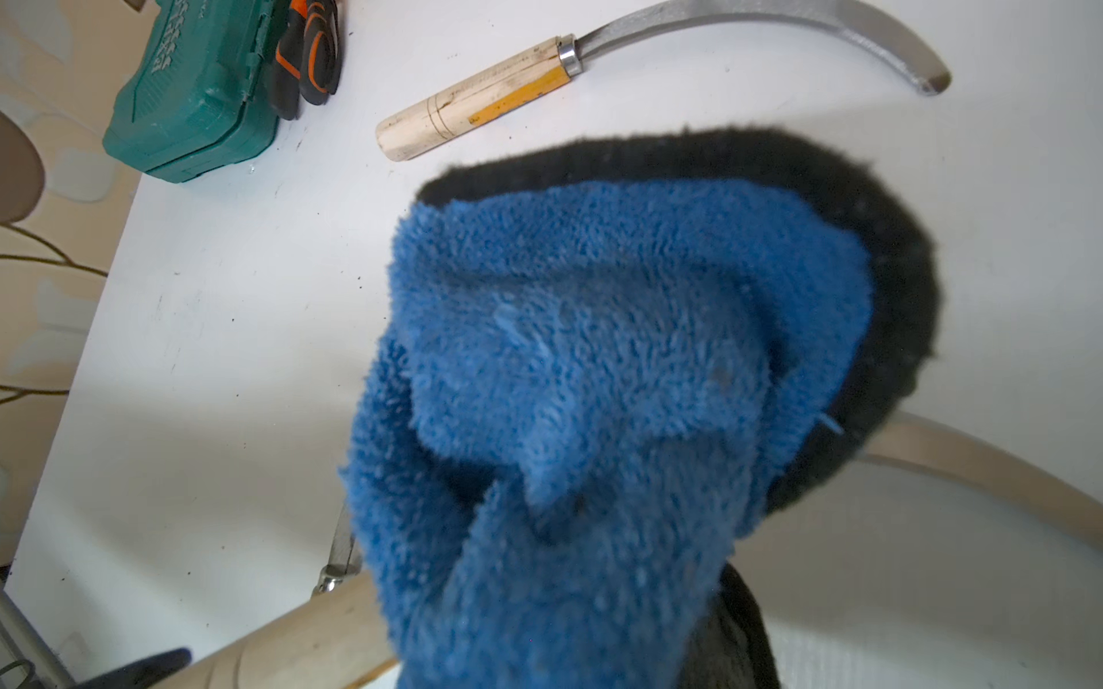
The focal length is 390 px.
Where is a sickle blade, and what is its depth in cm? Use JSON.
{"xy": [599, 41], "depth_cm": 21.8}
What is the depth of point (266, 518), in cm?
24.8
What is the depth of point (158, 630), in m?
0.270
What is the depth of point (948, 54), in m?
0.148
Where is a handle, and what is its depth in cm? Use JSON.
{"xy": [534, 73], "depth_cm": 21.7}
